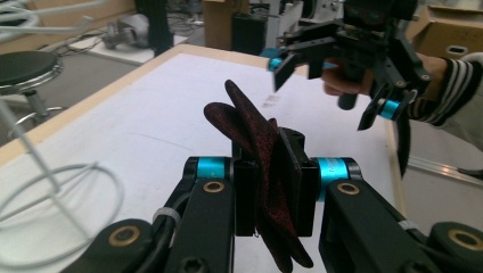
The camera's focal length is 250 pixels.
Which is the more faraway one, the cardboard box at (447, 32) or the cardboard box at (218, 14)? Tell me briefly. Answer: The cardboard box at (218, 14) lies farther out.
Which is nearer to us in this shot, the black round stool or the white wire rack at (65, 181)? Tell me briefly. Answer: Looks like the white wire rack.
